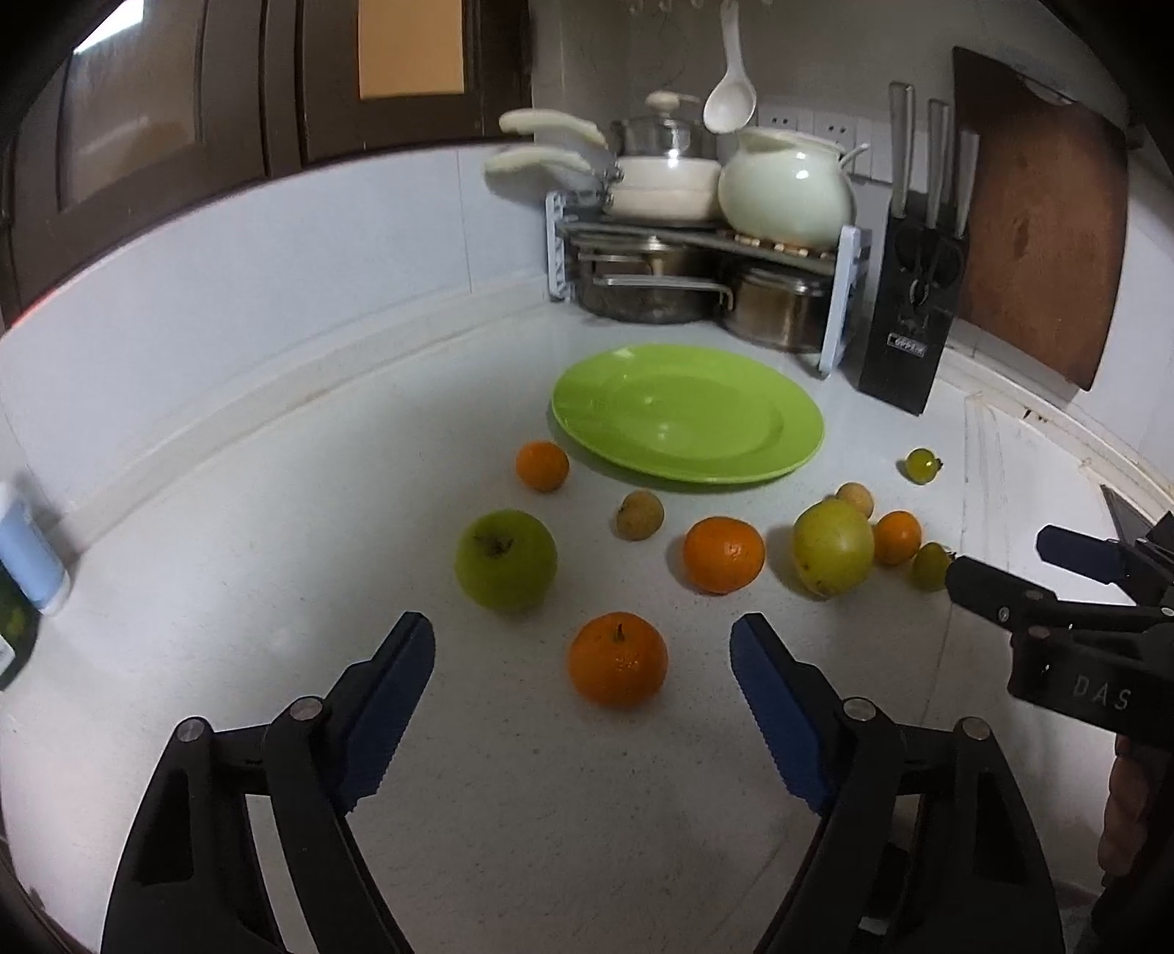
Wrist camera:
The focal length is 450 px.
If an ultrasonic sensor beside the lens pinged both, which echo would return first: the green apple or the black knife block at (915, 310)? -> The green apple
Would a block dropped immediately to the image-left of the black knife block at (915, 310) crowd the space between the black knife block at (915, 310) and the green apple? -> Yes
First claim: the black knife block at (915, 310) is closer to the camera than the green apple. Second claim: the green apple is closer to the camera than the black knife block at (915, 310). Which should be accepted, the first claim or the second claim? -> The second claim
